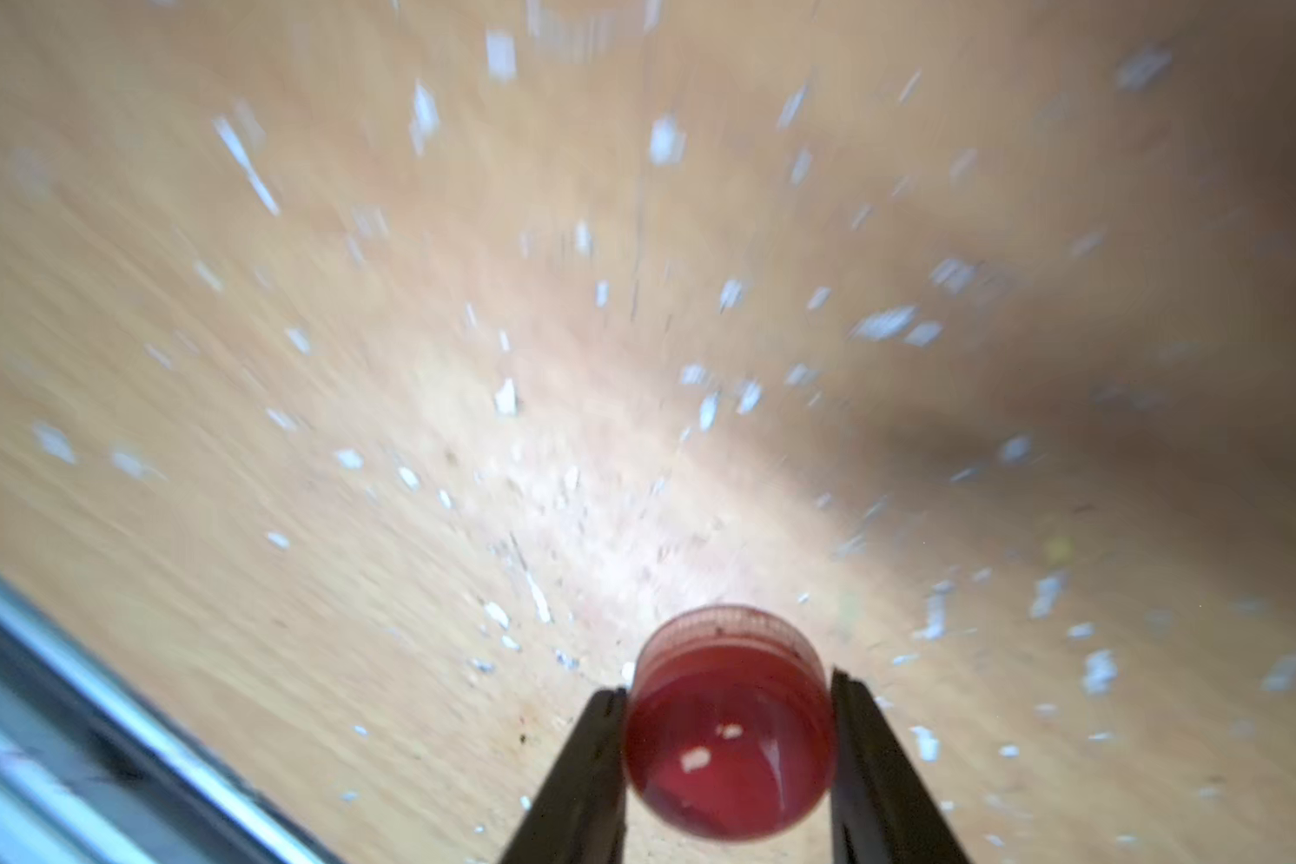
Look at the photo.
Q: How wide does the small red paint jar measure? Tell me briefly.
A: The span of the small red paint jar from edge to edge is 29 millimetres.
